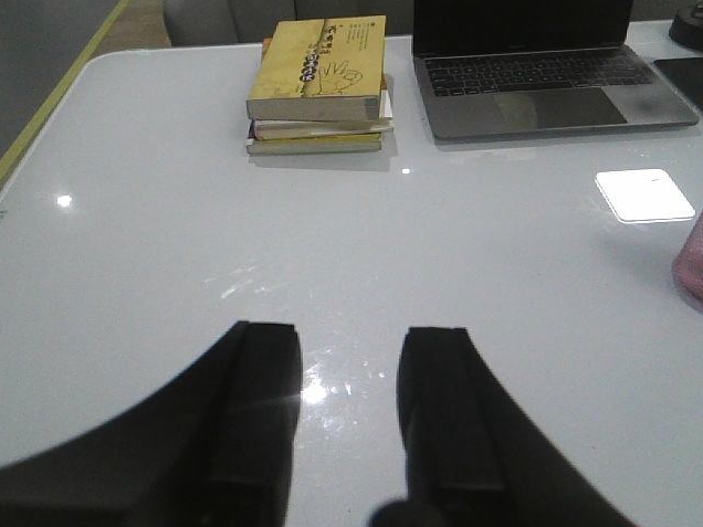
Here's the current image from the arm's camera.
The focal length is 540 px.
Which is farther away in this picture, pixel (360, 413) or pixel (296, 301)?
pixel (296, 301)
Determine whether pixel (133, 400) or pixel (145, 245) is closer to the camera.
pixel (133, 400)
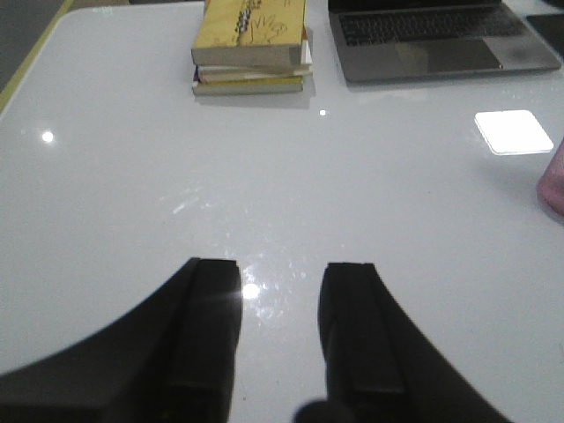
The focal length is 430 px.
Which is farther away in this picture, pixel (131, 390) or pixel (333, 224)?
pixel (333, 224)
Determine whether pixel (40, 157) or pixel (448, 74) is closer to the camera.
pixel (40, 157)
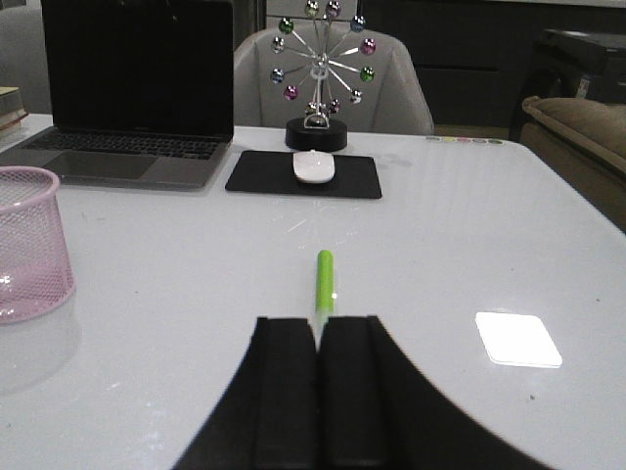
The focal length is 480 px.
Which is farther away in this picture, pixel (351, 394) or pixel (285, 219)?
pixel (285, 219)
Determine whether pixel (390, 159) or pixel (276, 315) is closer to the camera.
pixel (276, 315)
